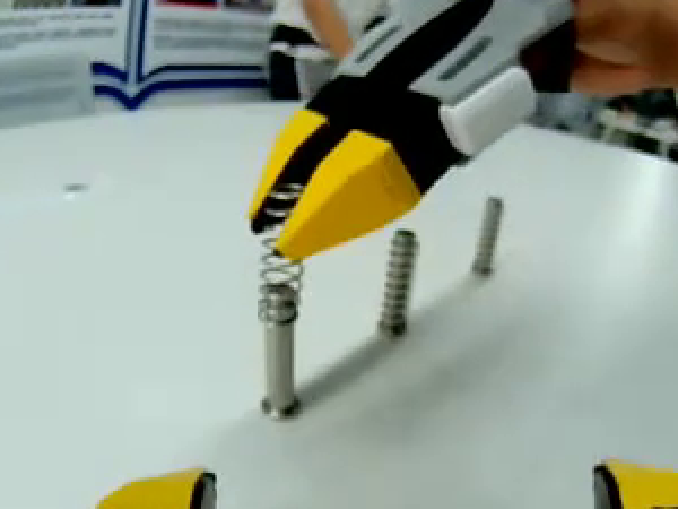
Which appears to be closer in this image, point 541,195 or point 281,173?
point 281,173

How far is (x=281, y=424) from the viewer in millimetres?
192

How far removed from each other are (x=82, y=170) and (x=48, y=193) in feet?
0.313

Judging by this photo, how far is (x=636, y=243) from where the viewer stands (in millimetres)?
447

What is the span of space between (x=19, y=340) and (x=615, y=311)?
38.1cm

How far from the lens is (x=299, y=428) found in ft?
0.621

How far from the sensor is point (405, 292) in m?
0.251

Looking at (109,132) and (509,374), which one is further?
(109,132)

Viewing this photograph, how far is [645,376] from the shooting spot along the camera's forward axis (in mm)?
227

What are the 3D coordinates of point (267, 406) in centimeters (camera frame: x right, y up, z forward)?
(-3.1, -6.4, 19.4)

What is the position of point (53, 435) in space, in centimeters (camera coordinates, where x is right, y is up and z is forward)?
(-12.1, -7.4, 16.3)

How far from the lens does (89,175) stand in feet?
1.670

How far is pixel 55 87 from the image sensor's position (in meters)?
0.894

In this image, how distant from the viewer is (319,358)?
0.236 meters

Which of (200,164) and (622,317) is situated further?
(200,164)

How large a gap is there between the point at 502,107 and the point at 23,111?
105.8cm

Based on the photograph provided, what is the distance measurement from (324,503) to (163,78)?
97.99 inches
